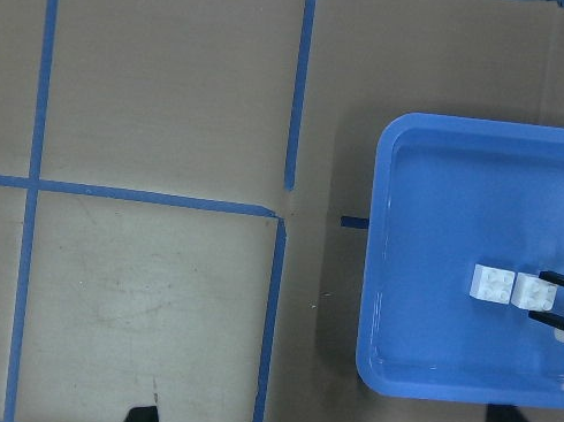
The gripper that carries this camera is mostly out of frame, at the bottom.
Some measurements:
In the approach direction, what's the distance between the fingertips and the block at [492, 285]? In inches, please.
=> 13.8 in
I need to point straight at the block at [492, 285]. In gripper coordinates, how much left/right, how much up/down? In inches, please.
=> 7.3 in right, 1.8 in down
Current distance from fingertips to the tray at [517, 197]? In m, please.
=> 0.436 m
